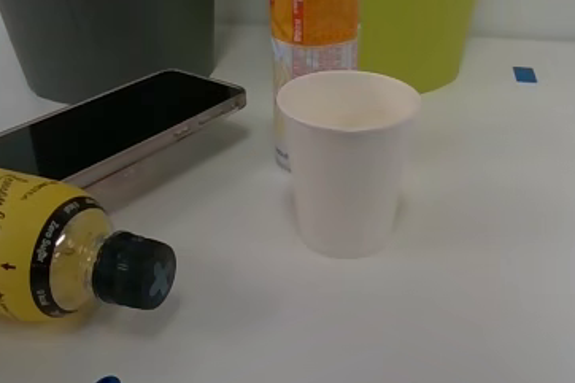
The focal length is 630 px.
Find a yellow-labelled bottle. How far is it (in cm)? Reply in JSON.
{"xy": [38, 261], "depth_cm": 24.6}
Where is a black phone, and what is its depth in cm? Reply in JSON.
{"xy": [113, 126], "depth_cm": 36.3}
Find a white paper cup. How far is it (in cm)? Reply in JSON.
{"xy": [345, 158], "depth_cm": 29.4}
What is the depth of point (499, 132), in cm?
47.1
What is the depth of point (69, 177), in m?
0.31
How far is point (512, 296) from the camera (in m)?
0.32
